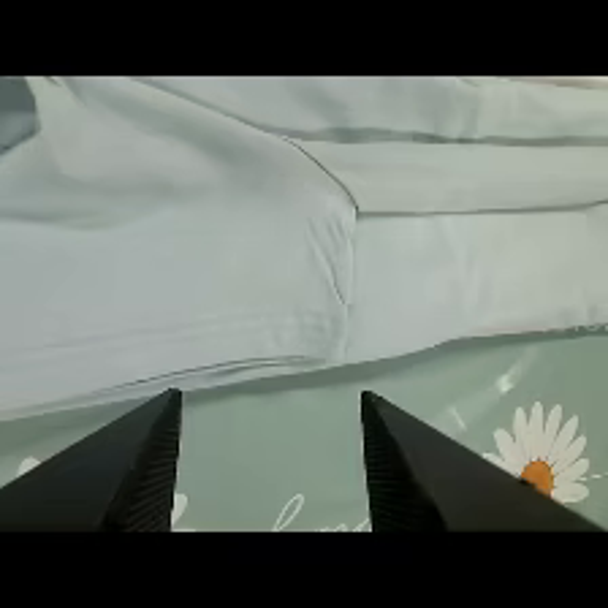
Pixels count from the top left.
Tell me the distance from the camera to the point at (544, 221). 44.1 centimetres.
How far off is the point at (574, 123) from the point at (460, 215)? 12.6 centimetres.
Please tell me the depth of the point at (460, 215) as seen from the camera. 40.3 centimetres.
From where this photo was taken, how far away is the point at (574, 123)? 45.1 centimetres.
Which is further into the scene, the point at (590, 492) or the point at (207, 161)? The point at (590, 492).
